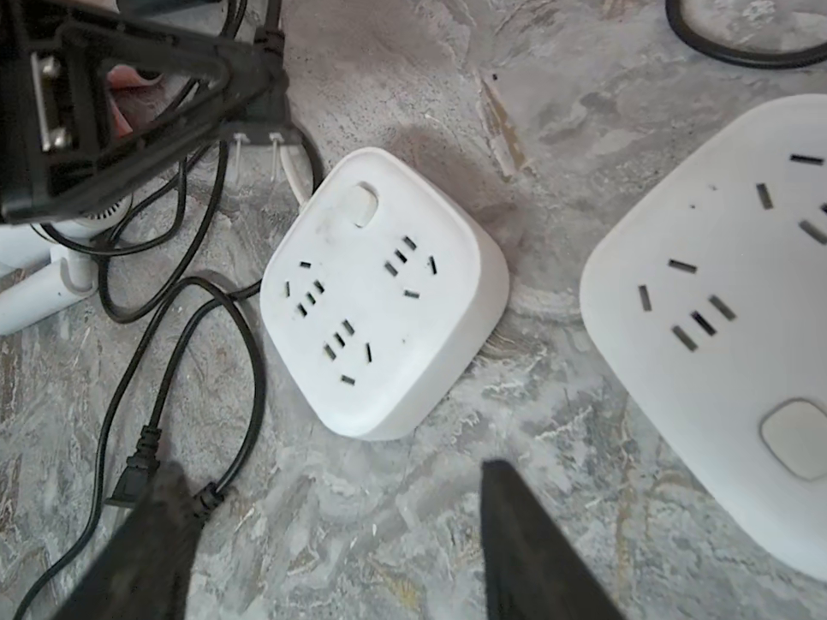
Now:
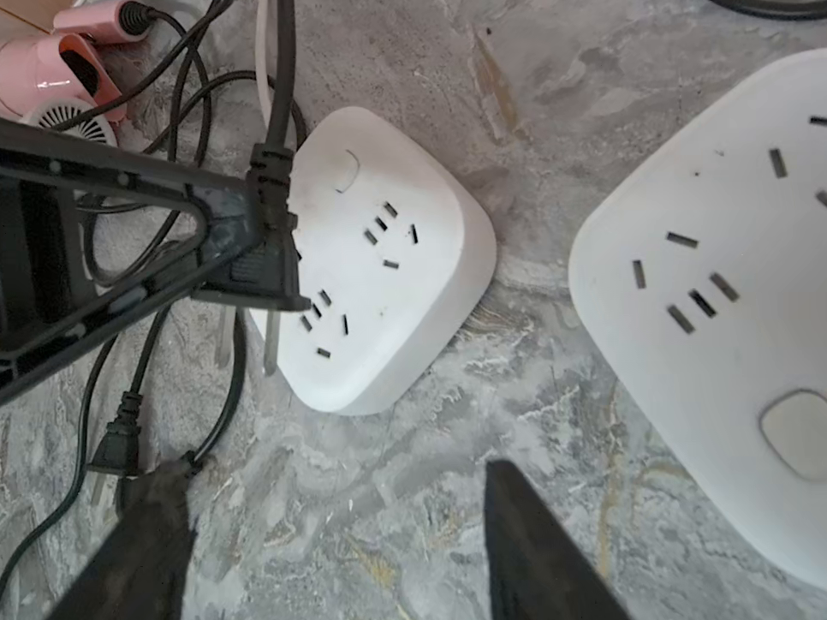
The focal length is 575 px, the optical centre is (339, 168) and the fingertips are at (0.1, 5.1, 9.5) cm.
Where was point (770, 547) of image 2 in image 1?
[776, 544]
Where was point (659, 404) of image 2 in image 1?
[668, 417]
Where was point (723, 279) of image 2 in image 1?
[721, 301]
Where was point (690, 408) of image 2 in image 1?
[696, 419]
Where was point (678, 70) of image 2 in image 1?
[671, 113]
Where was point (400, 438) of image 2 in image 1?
[421, 462]
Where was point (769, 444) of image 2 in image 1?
[769, 449]
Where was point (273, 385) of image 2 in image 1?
[294, 415]
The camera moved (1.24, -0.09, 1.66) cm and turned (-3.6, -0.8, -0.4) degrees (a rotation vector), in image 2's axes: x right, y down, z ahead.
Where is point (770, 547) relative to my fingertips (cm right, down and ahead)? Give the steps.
Same point in image 1: (776, 544)
Lens distortion: small
With the camera's turn undone = (776, 544) rotated by (3.6, 0.8, 0.4) degrees = (769, 501)
Parallax in y = 501 - 547 = -46 px
Pixels from centre = 501 - 168 = 333 px
Depth = (focal length * move down - pixels from centre * move ahead) / parallax = (575 * (-0.09) - 333 * 1.66) / (-46) = (-51.75 - 552.78) / (-46) = -604.53 / (-46) = 13.1 cm
Right of the camera: about 9.9 cm
Down from the camera: about 8.0 cm
Offset = (right, down, depth) - fingertips = (9.9, 8.0, 13.1) - (0.1, 5.1, 9.5) = (9.8, 2.9, 3.6) cm
Between the fingers? no
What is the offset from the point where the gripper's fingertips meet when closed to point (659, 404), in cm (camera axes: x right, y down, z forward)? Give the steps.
Same point in image 1: (668, 417)
Lens distortion: small, but non-square pixels can throw off triangulation
Estimated depth: about 14.7 cm
Right of the camera: about 8.2 cm
Down from the camera: about 5.7 cm
Offset = (right, down, depth) - fingertips = (8.2, 5.7, 14.7) - (0.1, 5.1, 9.5) = (8.1, 0.6, 5.2) cm
Between the fingers? no
